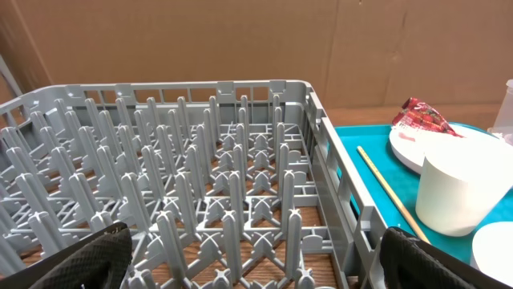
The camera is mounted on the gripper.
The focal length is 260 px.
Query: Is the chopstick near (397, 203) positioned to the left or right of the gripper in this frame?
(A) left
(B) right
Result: (B) right
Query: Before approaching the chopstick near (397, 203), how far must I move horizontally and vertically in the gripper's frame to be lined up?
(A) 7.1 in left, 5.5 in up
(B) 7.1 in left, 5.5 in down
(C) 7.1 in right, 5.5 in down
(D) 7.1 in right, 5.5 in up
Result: (C) 7.1 in right, 5.5 in down
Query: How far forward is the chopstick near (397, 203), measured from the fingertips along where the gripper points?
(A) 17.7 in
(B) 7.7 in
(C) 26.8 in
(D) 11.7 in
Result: (B) 7.7 in
